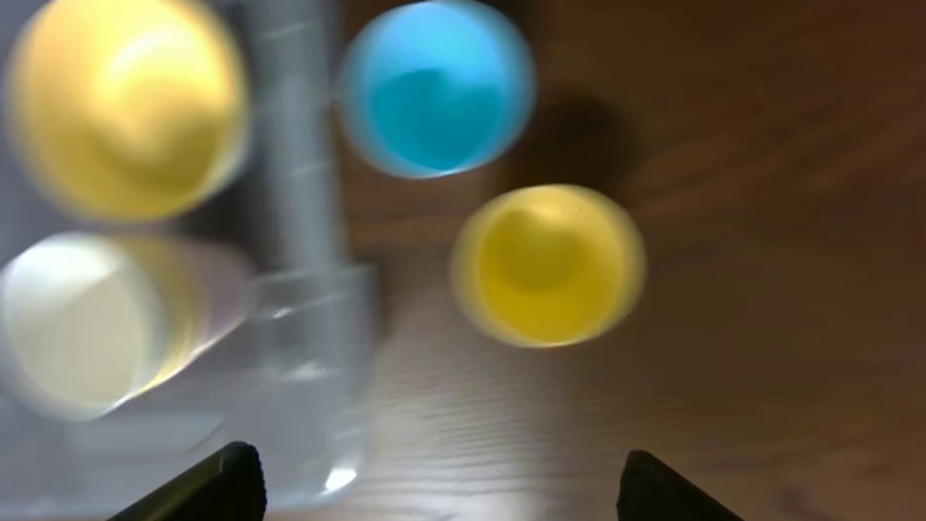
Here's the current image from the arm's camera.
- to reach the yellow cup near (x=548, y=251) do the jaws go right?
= yes
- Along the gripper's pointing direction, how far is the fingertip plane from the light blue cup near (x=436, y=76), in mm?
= 201
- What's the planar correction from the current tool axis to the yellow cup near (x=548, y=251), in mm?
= right 54; down 20
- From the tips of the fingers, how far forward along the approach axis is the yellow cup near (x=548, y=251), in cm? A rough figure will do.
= 18
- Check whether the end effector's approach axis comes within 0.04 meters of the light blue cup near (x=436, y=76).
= no
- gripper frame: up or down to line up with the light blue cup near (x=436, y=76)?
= up
